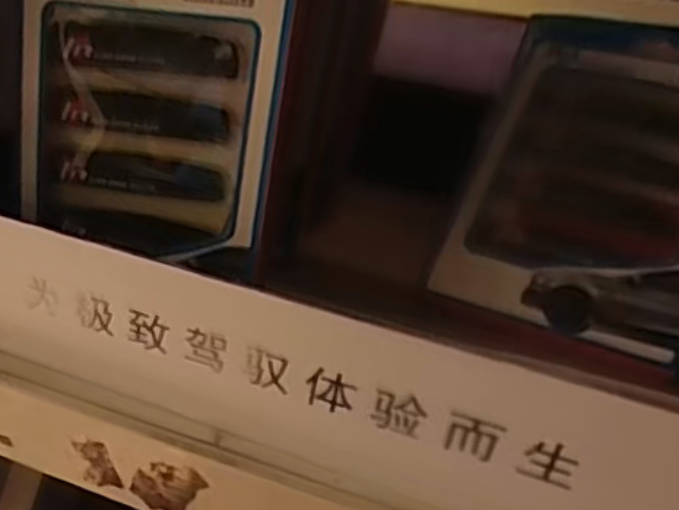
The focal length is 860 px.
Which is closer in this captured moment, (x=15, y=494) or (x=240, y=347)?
(x=240, y=347)

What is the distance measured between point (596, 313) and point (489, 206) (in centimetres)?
8.4

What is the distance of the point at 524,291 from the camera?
503mm

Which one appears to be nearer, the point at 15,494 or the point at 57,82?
the point at 57,82

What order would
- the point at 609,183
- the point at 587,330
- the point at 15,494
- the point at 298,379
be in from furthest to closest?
1. the point at 15,494
2. the point at 609,183
3. the point at 587,330
4. the point at 298,379

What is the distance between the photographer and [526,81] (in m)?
0.566

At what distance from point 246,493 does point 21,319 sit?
0.140 meters

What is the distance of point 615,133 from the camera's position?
0.550 meters

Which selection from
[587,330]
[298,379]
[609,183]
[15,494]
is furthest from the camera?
[15,494]

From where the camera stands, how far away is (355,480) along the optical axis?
384 mm

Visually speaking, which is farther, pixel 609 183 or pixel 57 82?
pixel 609 183

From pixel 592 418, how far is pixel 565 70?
0.896 ft

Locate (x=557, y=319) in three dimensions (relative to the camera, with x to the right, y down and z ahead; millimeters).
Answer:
(107, 36, 494)

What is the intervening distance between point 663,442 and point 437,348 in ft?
0.271

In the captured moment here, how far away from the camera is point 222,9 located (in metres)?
0.392

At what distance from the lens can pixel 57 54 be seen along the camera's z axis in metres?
0.404

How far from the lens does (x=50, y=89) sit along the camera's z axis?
412 mm

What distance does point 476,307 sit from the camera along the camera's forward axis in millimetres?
497

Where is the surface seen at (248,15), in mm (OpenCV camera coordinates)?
(-42, -104, 391)

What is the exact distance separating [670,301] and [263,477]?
23.2 centimetres

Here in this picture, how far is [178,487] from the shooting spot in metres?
0.395

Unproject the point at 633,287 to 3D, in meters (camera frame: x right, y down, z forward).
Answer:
(0.143, 0.019, 0.501)

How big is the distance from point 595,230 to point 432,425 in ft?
0.657
